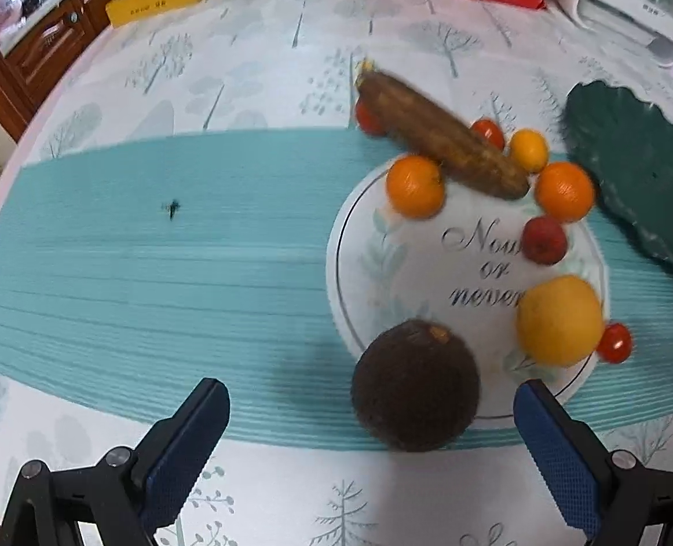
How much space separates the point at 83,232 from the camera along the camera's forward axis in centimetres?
24.4

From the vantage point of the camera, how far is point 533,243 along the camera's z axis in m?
0.199

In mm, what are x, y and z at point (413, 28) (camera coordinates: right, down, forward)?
(82, -284, 335)

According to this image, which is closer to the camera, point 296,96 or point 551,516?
point 551,516

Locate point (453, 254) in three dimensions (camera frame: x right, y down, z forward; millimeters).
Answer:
(75, -12, 220)

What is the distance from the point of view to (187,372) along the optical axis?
0.198 meters

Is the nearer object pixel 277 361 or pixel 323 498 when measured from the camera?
pixel 323 498

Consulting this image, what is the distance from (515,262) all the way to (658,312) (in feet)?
0.462

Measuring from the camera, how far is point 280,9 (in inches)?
14.44

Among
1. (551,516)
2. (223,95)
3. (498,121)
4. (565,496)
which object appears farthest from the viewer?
(223,95)

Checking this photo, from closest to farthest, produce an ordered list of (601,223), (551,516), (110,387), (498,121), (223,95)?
1. (551,516)
2. (110,387)
3. (601,223)
4. (498,121)
5. (223,95)

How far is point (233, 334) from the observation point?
206 mm

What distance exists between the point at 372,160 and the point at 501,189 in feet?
0.312

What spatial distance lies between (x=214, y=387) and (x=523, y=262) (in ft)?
0.669

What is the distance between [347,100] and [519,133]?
145 mm

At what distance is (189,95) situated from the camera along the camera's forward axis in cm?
29.9

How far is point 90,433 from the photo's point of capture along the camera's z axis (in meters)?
0.182

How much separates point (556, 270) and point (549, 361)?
7.9 centimetres

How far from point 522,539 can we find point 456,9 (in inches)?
22.20

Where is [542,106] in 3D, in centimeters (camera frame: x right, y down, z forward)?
(19.8, -16.8, 28.0)

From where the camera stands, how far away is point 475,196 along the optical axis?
23.8 centimetres

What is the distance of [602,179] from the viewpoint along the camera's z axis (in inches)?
8.47

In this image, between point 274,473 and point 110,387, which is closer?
point 274,473
